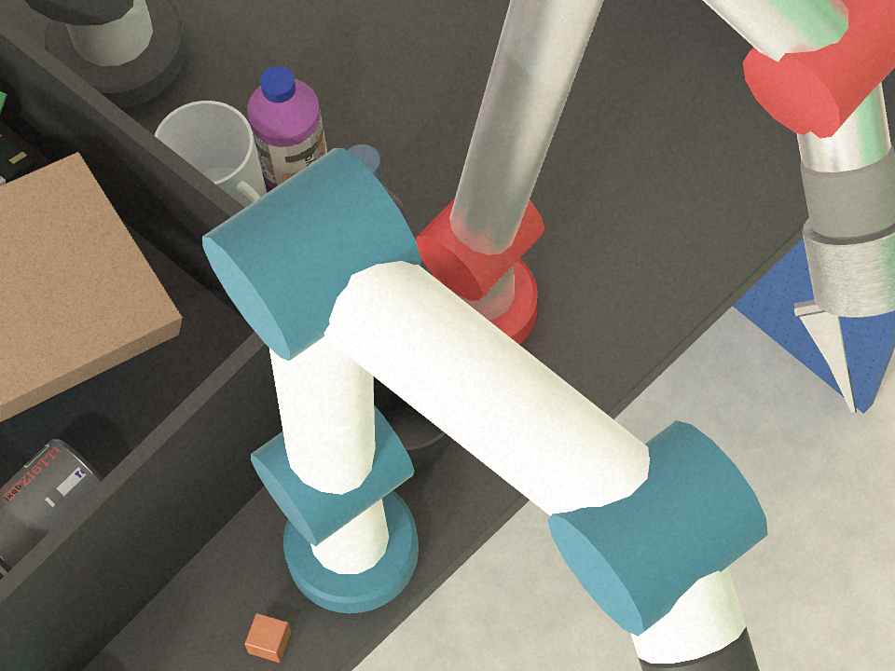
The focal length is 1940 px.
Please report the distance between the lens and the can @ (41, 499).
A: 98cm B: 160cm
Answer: B
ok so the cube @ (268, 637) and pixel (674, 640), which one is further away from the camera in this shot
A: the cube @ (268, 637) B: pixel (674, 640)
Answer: A
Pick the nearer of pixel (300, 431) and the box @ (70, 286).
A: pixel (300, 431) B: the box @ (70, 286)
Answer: A
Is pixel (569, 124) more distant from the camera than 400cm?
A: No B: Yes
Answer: A
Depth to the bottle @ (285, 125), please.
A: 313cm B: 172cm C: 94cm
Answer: B
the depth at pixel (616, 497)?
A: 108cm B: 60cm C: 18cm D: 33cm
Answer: A
